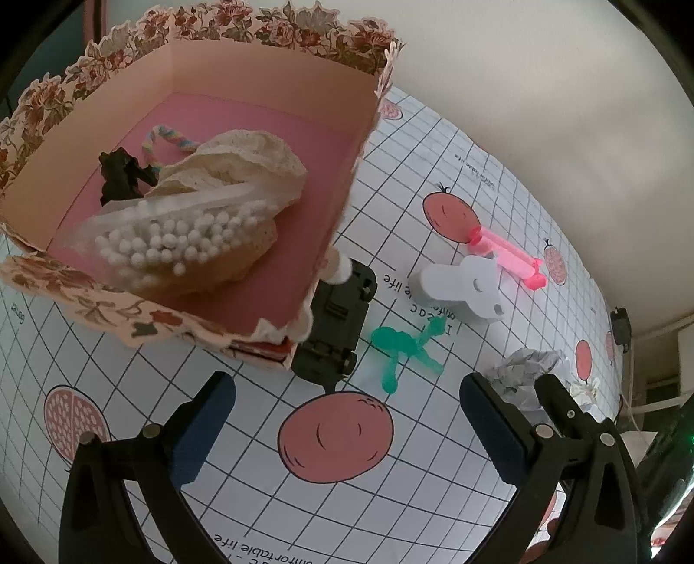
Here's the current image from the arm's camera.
So which is further, the surface at (517,239) or the surface at (478,320)? Reply in plain English.
=> It's the surface at (517,239).
How far is the paper ball from where the picture was taken? Reply in plain English.
=> Its depth is about 0.152 meters.
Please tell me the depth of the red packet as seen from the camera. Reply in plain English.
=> I can't spot any red packet.
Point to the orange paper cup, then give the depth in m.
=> There isn't an orange paper cup in this view.
